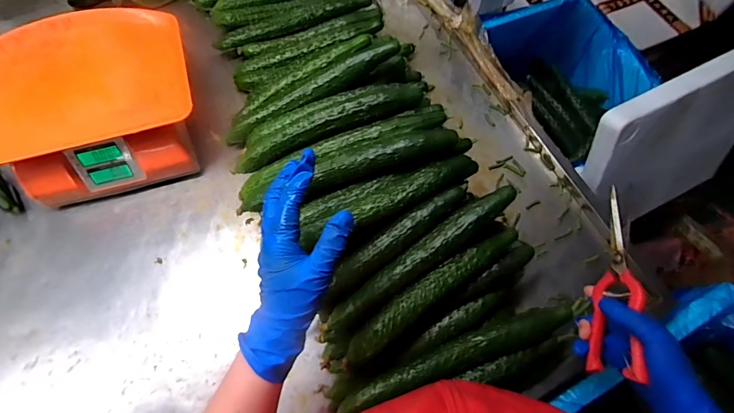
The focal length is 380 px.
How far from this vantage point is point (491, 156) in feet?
2.148

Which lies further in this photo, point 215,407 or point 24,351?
point 24,351

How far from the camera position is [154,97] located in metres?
0.540

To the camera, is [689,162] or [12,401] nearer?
[12,401]

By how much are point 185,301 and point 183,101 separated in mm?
286

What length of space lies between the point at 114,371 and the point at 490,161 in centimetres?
64.3

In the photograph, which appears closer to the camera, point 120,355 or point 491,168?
point 120,355

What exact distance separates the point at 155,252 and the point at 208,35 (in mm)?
422

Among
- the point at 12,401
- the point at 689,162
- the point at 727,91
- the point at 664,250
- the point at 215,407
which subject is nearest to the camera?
the point at 215,407

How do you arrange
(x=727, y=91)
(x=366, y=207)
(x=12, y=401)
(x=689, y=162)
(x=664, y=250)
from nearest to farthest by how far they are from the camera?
1. (x=366, y=207)
2. (x=12, y=401)
3. (x=727, y=91)
4. (x=689, y=162)
5. (x=664, y=250)

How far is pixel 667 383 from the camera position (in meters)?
0.367

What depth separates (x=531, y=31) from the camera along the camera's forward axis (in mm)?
1027

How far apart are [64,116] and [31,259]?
226 mm

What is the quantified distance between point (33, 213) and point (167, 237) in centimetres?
21.9

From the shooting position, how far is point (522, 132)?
662mm

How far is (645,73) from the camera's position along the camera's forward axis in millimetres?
841

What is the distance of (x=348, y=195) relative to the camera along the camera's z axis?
0.464 metres

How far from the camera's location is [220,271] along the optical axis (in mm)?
578

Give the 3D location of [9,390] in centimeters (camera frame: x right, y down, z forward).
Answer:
(-47.7, 24.4, 51.0)

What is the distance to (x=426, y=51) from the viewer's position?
0.729 meters

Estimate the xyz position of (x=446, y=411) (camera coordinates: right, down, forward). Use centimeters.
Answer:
(6.8, 17.5, 32.6)

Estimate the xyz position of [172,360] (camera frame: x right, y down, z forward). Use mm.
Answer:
(-267, 211, 525)

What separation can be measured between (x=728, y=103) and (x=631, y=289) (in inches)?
22.09
